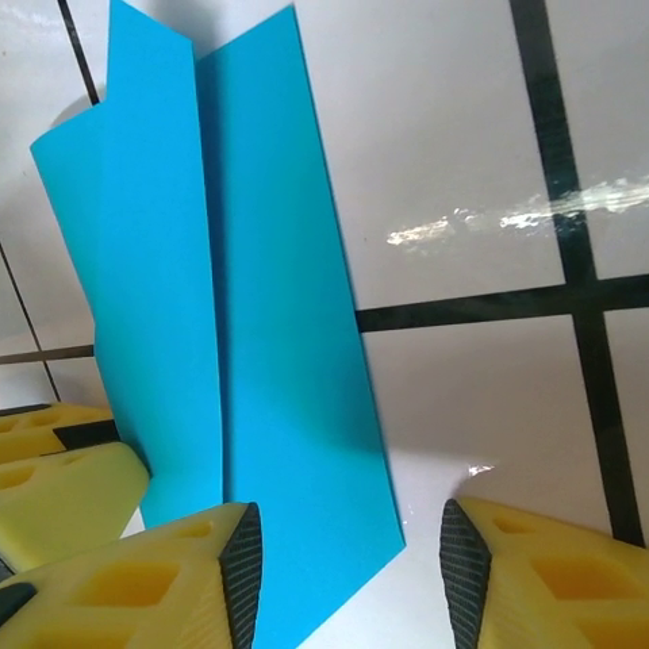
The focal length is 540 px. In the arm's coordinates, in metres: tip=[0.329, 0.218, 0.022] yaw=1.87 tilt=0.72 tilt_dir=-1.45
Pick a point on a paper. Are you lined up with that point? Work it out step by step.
Paper: pixel (246, 298)
Going straight down, the gripper lands at: (390, 496)
Offset right in the image ~ -0.032 m
Offset up in the image ~ 0.034 m
Image right, in the arm's axes = (cos(yaw), sin(yaw)) = (cos(1.87), sin(1.87)) = (-0.295, 0.956)
Image up, in the arm's axes = (-sin(yaw), cos(yaw)) = (-0.956, -0.295)
Move = offset right * image right + offset up * image up = -0.032 * (-0.295, 0.956) + 0.034 * (-0.956, -0.295) = (-0.023, -0.041) m
New position = tip + move = (0.329, 0.218) + (-0.023, -0.041) = (0.306, 0.177) m
Length of the move = sqrt((-0.023)**2 + (-0.041)**2) = 0.047 m
Lined up (within 0.02 m)? 0.047 >= 0.02, so no
